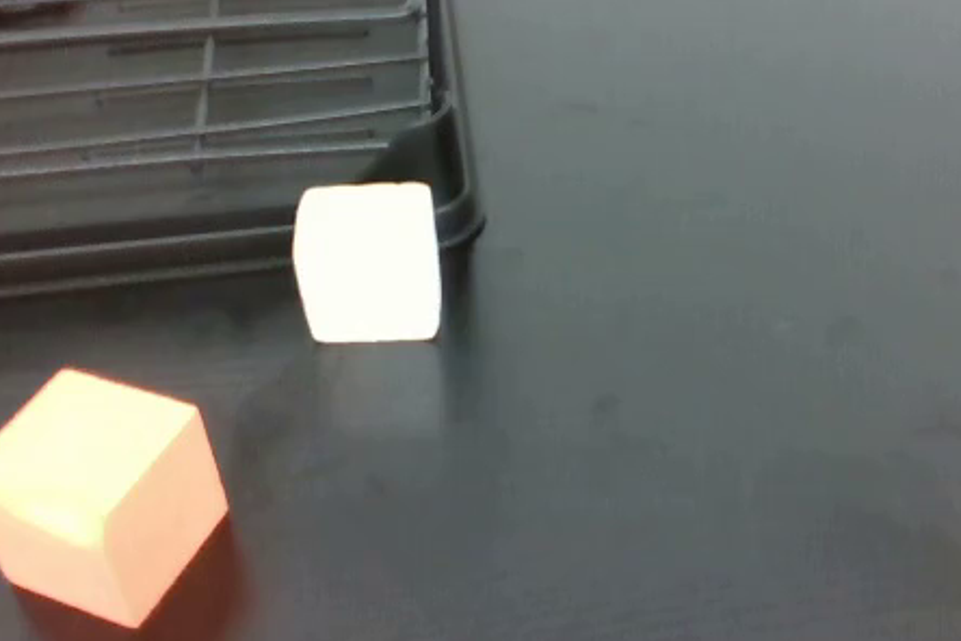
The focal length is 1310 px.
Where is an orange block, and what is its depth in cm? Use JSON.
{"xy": [91, 494], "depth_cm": 29.2}
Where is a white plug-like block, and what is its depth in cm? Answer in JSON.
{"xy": [366, 256], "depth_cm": 36.8}
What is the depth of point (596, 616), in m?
0.308
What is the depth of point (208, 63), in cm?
47.4
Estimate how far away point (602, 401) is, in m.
0.359
